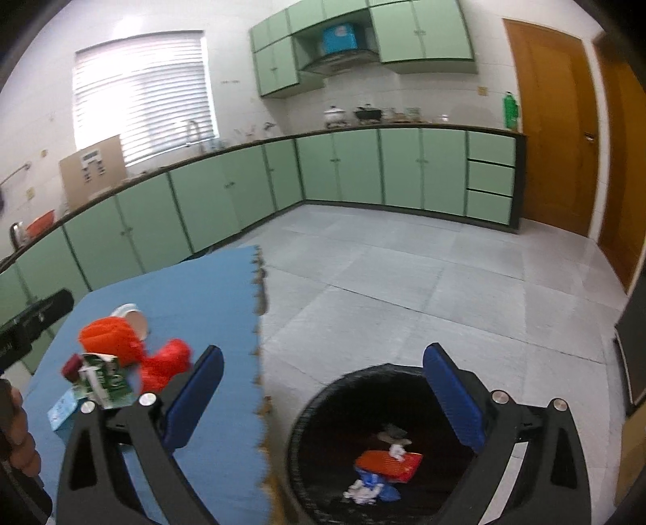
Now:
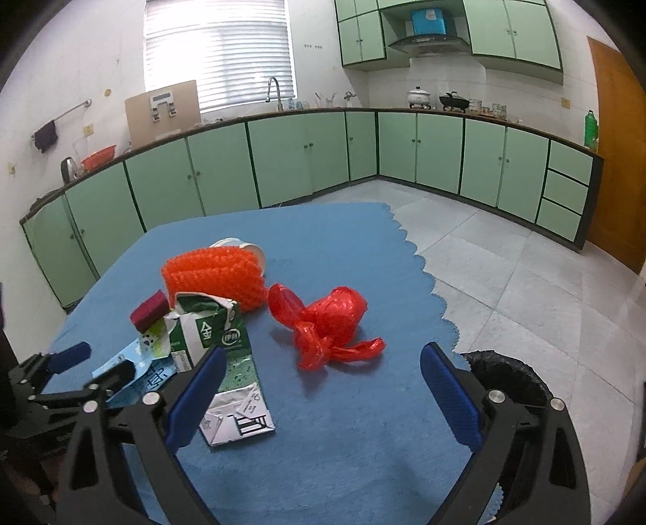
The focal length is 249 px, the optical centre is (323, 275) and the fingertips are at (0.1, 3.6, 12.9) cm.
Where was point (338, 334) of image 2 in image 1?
[168, 373]
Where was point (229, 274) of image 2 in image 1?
[111, 337]
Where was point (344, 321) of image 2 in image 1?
[170, 364]
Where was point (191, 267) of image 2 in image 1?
[91, 334]
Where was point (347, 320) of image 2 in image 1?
[172, 363]
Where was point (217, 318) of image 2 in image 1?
[103, 369]
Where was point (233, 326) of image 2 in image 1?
[116, 372]
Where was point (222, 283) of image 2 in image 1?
[108, 344]
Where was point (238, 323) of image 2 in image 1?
[119, 371]
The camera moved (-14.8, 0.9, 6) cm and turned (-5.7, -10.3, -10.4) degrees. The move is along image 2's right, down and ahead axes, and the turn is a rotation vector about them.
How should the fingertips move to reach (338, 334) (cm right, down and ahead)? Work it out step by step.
Match in image 1: (168, 373)
Lens distortion: too large to triangulate
Depth ≈ 18.6 cm
Right of the camera = (x - centre x) × depth / focal length = (338 - 323) × 18.6 / 249 = 1.1 cm
Down from the camera = (y - centre y) × depth / focal length = (334 - 275) × 18.6 / 249 = 4.4 cm
From the fingertips = (right, down, depth) - fingertips = (1.1, 4.4, 18.6) - (0.1, 3.6, 12.9) = (1.0, 0.8, 5.7) cm
Is that point where the fingertips would close? no
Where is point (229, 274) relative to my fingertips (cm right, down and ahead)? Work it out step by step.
Match in image 1: (111, 337)
Lens distortion: too large to triangulate
Depth ≈ 21.1 cm
Right of the camera ≈ -8.3 cm
Down from the camera ≈ -0.1 cm
From the fingertips = (right, down, depth) - fingertips = (-8.3, -0.1, 21.1) - (0.1, 3.6, 12.9) = (-8.4, -3.7, 8.2) cm
Is that point where the fingertips would close? no
